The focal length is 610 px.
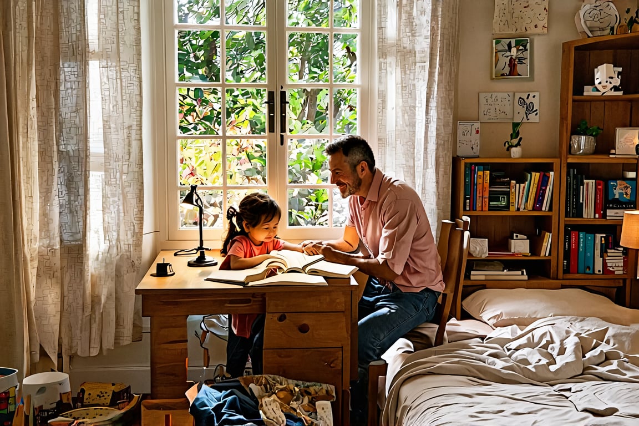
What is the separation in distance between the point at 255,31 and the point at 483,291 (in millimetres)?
1866

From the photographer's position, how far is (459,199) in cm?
327

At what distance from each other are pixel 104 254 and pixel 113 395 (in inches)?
27.4

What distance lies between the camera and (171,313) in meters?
2.38

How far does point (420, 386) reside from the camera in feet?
7.36

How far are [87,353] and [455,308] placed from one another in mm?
1893

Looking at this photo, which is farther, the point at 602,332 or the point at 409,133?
the point at 409,133

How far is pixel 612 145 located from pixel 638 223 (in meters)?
0.61

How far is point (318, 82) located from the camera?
11.1ft

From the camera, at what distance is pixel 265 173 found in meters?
3.40

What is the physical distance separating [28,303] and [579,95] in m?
3.02

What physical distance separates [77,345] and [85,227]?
0.60 meters

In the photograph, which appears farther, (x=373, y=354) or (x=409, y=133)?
(x=409, y=133)

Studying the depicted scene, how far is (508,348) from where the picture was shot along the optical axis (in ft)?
8.23

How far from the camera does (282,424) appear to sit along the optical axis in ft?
6.89

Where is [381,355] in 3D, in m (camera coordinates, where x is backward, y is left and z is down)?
(-2.72, -0.28, 0.63)

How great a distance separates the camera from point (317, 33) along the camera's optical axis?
11.0 feet

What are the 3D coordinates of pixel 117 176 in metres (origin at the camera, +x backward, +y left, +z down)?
(-3.00, 0.99, -0.18)

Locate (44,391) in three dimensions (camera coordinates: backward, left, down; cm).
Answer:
(-260, 117, 76)

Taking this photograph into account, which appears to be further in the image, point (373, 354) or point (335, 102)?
point (335, 102)

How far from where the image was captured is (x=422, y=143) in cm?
320
